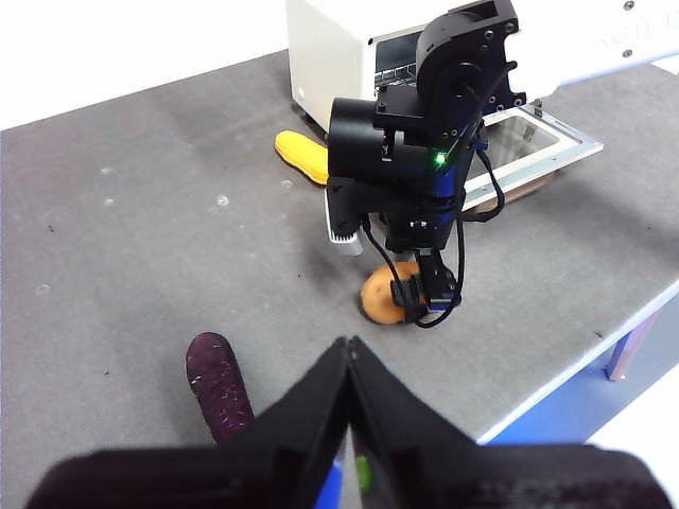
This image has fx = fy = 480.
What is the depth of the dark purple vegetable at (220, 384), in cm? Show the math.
True size: about 4.4 cm
Edge pixels: (193, 393), (242, 377)
Size in the image = sqrt((242 - 193)^2 + (393 - 377)^2) = 52 px
Distance = focal length * true size / size in the image = 480 * 4.4 / 52 = 40.6 cm
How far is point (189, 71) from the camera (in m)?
0.874
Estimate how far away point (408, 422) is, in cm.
8.5
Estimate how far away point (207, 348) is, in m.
0.445
